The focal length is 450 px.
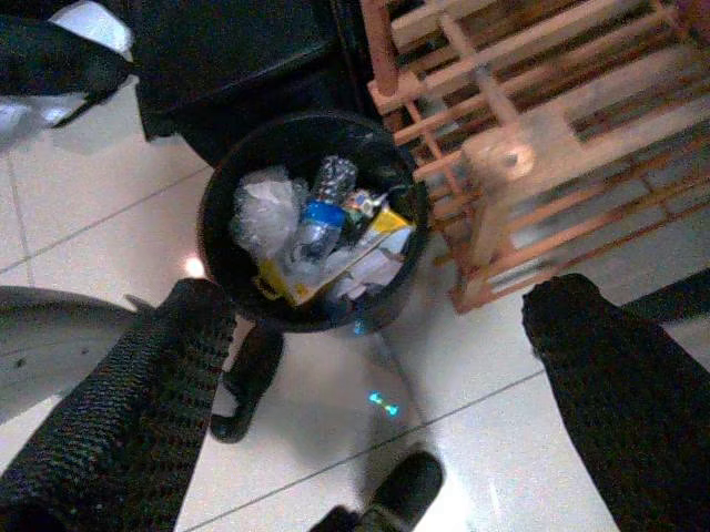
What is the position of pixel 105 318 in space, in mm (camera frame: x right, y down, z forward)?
(-197, 46, 354)

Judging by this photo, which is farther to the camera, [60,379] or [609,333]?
[60,379]

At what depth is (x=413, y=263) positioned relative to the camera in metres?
0.48

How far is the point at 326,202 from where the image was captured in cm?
58.9

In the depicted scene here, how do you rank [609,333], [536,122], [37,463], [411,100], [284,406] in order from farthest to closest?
[284,406], [411,100], [536,122], [609,333], [37,463]

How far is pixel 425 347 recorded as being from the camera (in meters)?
0.67

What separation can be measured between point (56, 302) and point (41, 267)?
0.67 metres

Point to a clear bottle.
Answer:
(320, 212)

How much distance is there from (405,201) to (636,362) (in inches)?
20.84

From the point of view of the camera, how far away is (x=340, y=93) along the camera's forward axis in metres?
0.63

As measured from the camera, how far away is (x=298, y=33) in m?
0.57

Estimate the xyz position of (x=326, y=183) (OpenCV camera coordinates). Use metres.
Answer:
(-0.038, -0.102, 0.590)

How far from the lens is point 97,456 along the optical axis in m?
0.06

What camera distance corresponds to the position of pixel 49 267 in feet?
2.80

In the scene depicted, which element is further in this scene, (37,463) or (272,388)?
(272,388)

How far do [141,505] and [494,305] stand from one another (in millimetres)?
645

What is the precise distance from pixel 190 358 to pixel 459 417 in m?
0.62

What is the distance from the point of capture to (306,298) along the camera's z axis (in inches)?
22.93
